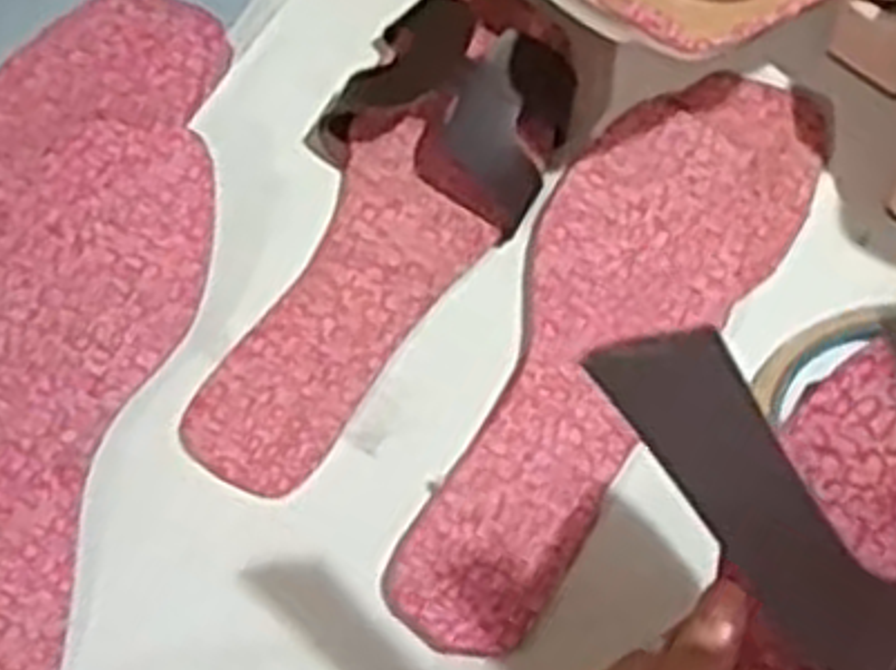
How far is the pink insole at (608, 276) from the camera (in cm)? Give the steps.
Opposite edges: (767, 79), (401, 623)
True size ≈ 26.7 cm
Size in pixels = √((767 − 401)² + (623 − 79)²) = 656 px
Focal length ≈ 1510 px
Distance from the camera = focal length × true size ÷ size in pixels = 1510 × 26.7 ÷ 656 = 61.5 cm
